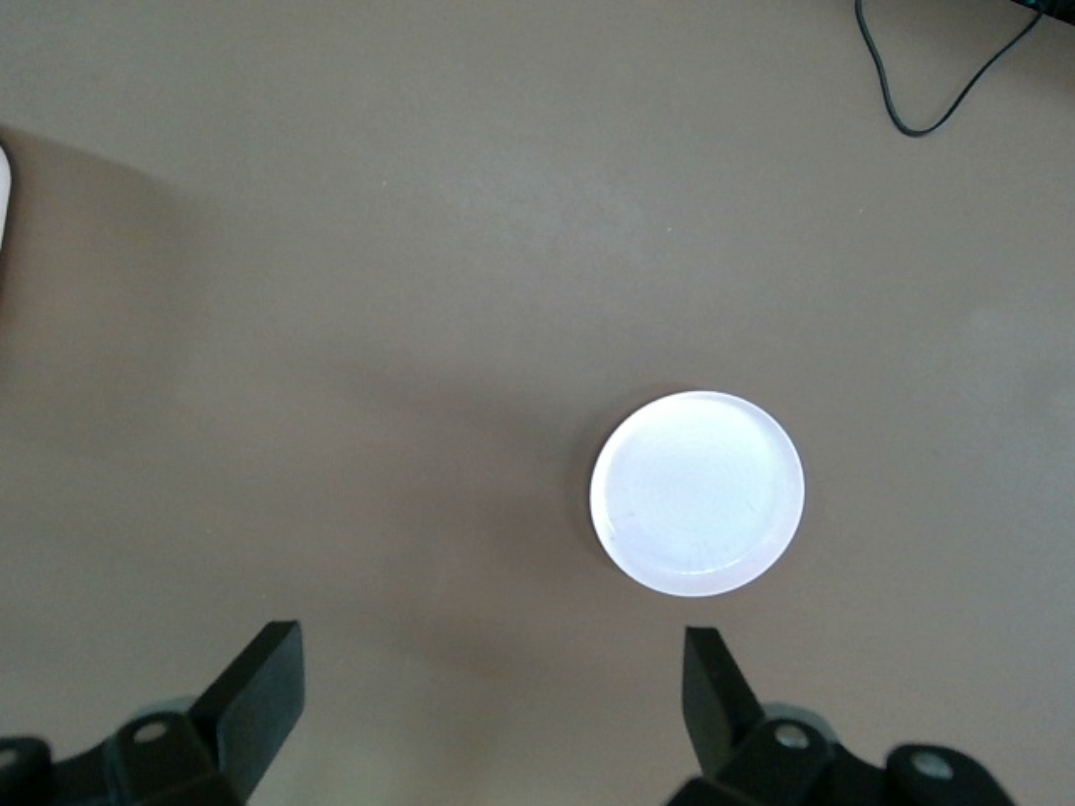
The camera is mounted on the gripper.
Prompt: The white plate seen at column 696, row 491 — how wide is it in reality?
Response: 7.3 inches

